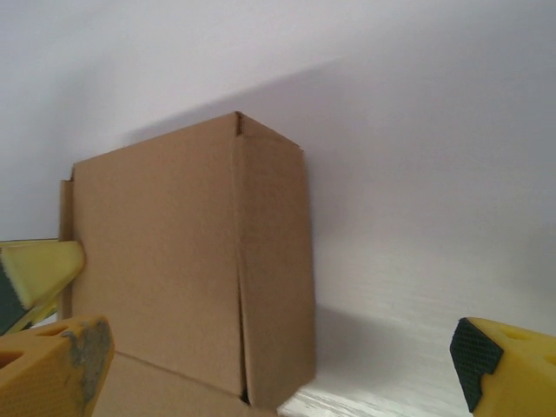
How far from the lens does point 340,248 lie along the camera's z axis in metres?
0.147

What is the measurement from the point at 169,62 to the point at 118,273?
14.0cm

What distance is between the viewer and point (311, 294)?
0.150 meters

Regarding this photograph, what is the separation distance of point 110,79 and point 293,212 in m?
0.215

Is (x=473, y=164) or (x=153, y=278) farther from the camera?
(x=153, y=278)

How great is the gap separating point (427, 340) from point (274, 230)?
0.230 feet

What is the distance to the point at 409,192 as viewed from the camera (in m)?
0.131

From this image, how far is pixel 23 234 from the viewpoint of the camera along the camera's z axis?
356 mm

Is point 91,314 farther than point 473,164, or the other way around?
point 91,314

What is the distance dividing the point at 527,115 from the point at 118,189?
7.19 inches

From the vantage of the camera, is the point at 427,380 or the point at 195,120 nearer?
the point at 427,380

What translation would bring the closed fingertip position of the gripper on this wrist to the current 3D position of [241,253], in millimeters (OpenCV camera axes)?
(-14, -20, 27)

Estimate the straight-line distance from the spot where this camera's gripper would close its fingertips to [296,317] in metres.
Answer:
0.047

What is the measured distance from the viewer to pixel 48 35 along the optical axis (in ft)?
1.142

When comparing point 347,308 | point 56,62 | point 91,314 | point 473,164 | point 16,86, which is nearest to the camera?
point 473,164

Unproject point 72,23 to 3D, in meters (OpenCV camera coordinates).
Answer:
(-0.195, -0.173, 0.315)

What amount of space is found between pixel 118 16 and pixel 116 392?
0.268 m

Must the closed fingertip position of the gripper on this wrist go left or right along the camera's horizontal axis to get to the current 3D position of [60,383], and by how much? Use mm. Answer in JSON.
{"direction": "left", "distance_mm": 49}

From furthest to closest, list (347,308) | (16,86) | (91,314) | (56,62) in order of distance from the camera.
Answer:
(16,86)
(56,62)
(91,314)
(347,308)

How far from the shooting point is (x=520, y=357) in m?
0.069

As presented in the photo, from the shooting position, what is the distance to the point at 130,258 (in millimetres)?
169

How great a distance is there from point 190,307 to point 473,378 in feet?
0.327

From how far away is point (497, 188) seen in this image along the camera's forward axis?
0.115 meters

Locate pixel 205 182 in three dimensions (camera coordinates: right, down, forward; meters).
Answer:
(-0.029, -0.010, 0.134)

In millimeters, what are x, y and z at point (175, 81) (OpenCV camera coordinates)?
(-68, -82, 219)

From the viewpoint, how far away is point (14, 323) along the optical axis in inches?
7.00

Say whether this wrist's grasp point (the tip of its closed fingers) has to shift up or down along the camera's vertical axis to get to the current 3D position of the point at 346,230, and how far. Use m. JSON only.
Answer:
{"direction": "up", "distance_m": 0.026}
